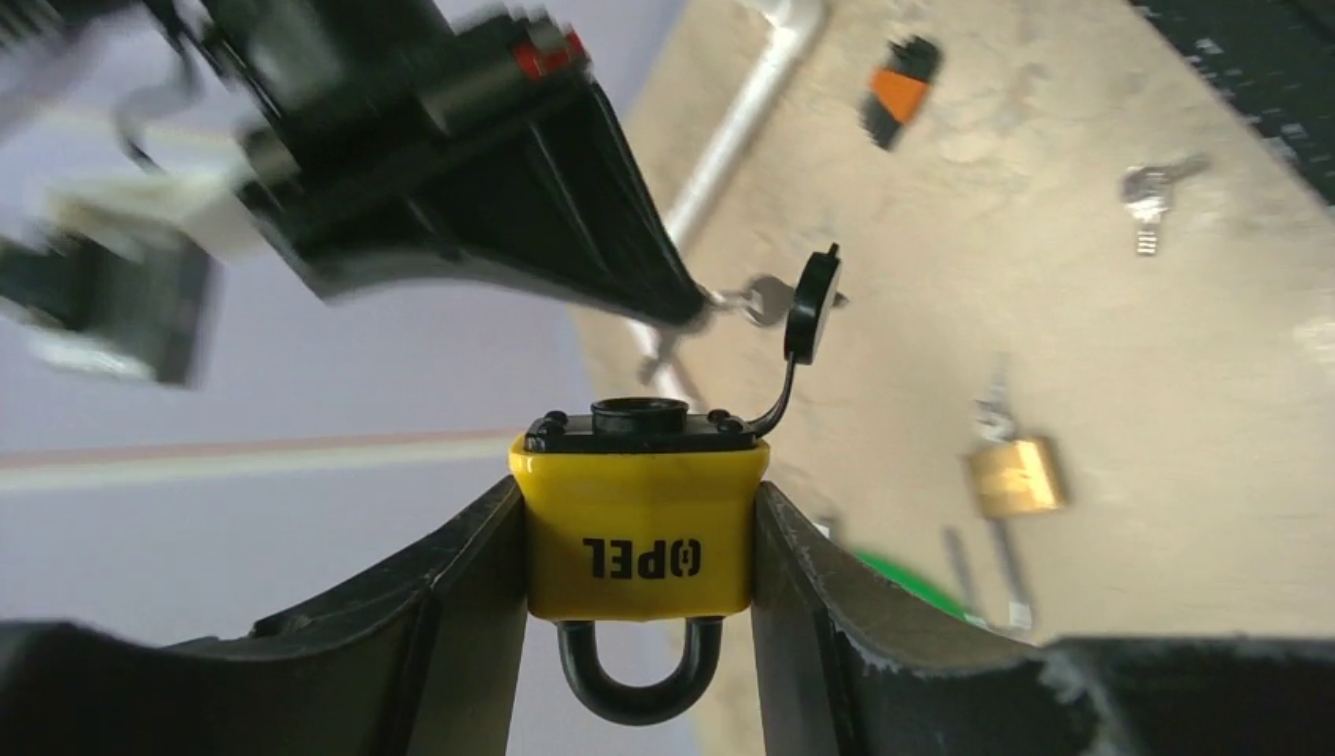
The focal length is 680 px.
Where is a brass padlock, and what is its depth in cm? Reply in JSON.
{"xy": [1013, 468], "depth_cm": 43.6}
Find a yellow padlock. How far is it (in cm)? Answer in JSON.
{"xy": [636, 473], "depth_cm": 12.3}
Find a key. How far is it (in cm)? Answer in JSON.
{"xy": [1146, 181], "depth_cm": 38.3}
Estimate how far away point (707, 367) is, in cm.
72.8
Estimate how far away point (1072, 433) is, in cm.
41.9
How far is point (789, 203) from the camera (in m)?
0.62
